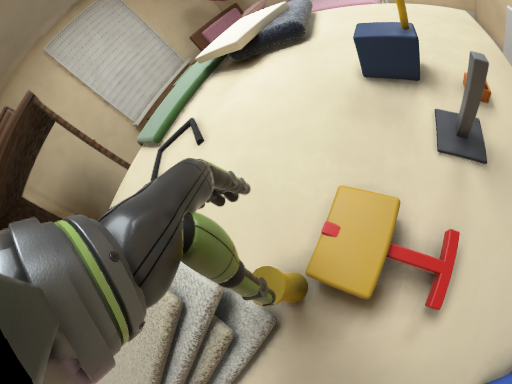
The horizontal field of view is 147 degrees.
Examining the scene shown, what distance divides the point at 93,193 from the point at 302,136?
305.1cm

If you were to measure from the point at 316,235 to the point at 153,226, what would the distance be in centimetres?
27.7

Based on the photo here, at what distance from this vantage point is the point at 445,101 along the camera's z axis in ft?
0.828

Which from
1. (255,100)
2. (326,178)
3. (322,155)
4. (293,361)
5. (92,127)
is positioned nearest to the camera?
(293,361)

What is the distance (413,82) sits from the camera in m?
0.311

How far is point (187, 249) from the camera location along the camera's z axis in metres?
0.093

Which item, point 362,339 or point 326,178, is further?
point 326,178

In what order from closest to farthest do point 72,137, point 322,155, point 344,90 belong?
point 322,155 → point 344,90 → point 72,137

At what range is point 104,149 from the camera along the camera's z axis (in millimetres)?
853

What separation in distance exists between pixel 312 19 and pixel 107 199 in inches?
125.35

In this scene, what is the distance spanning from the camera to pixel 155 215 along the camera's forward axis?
0.251 feet

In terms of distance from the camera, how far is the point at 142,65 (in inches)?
88.07

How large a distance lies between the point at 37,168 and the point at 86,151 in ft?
2.654

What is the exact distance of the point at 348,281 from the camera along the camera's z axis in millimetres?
196

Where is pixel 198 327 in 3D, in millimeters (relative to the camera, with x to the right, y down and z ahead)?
(-89, 210, 251)

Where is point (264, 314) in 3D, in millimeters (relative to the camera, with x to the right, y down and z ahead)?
(13, 187, 265)

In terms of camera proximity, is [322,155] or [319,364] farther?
[322,155]

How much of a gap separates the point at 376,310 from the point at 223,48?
3.106ft

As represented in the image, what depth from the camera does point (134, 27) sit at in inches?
74.03

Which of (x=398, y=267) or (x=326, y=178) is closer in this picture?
(x=398, y=267)

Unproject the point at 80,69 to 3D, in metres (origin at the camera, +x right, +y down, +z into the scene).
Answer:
(-2.347, -1.638, 1.555)

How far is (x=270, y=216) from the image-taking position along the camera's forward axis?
1.207 ft

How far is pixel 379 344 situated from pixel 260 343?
0.179 metres
